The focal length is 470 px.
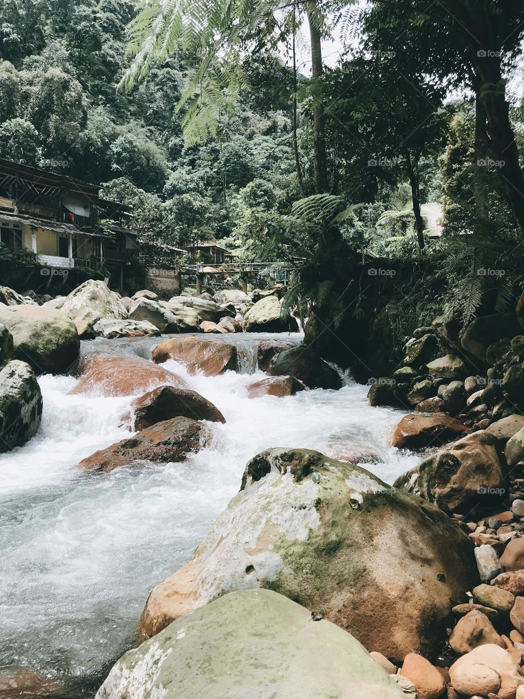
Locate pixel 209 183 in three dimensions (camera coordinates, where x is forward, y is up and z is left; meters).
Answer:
(44.38, 15.66, 4.93)

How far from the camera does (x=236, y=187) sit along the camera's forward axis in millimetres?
44000

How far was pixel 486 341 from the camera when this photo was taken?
6.38 m

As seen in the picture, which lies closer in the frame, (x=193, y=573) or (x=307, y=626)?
(x=307, y=626)

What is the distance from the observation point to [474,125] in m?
10.1

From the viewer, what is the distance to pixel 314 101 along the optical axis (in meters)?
9.86

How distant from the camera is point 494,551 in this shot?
2.73m

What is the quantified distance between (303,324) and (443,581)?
34.6ft

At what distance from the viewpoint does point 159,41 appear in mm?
1971

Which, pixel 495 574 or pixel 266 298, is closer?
pixel 495 574

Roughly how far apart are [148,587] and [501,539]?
240 centimetres

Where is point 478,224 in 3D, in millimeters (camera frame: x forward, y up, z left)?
(6223, 1661, -2870)

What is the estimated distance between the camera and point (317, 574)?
7.77ft

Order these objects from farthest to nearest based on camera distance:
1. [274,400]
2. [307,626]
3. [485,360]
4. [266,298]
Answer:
1. [266,298]
2. [274,400]
3. [485,360]
4. [307,626]

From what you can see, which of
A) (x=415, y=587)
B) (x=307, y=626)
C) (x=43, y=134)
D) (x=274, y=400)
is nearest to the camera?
(x=307, y=626)

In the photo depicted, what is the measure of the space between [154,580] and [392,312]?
7.04 meters

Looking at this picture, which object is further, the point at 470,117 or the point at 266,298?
the point at 266,298

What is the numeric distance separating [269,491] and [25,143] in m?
37.9

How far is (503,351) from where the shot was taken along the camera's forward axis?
5988 millimetres

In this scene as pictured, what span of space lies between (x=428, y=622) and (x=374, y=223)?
30.6 m

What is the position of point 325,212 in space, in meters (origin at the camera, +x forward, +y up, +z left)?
(9.88, 2.88, -1.34)

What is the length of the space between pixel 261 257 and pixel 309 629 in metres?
8.36

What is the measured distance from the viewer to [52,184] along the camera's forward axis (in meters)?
27.9
